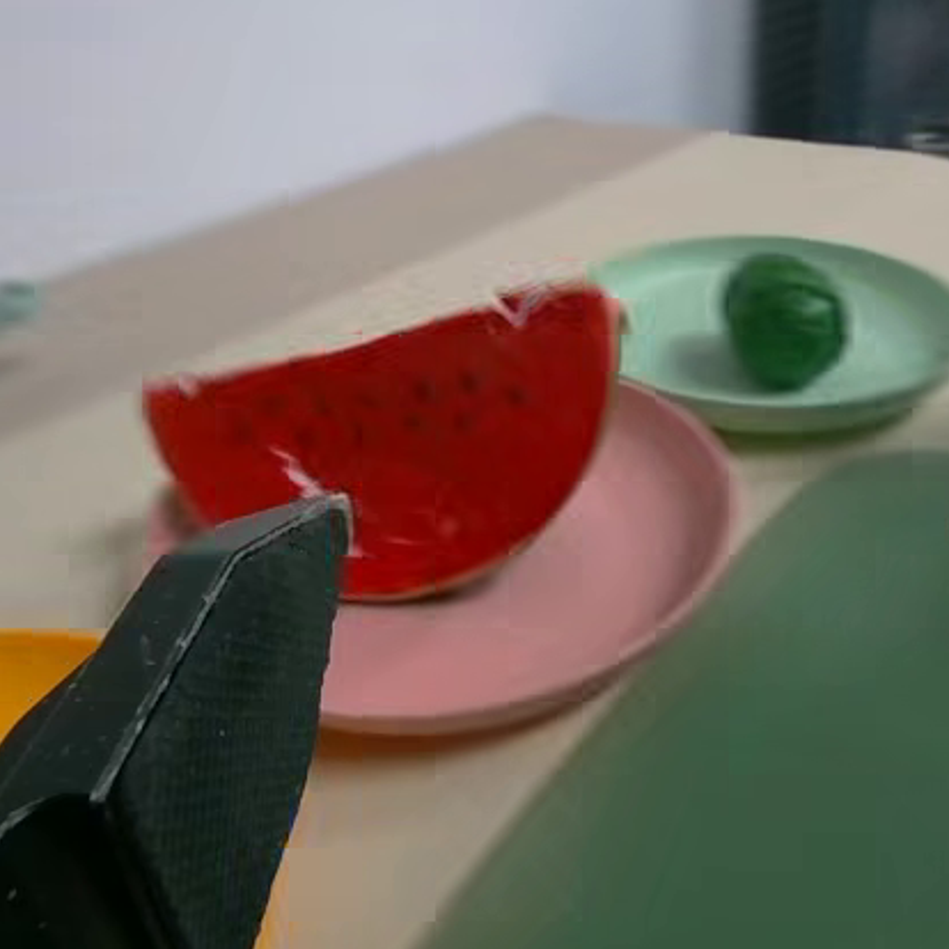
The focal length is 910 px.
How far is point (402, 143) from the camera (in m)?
0.788
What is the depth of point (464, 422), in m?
0.283
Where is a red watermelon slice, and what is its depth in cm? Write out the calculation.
Location: (457, 427)
Opposite edges: (196, 512), (605, 410)
Size in the image = sqrt((605 - 196)^2 + (512 - 410)^2) = 422 px
True size: about 13.7 cm
Depth = focal length * true size / size in the image = 910 * 13.7 / 422 = 29.5 cm
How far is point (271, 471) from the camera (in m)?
0.293
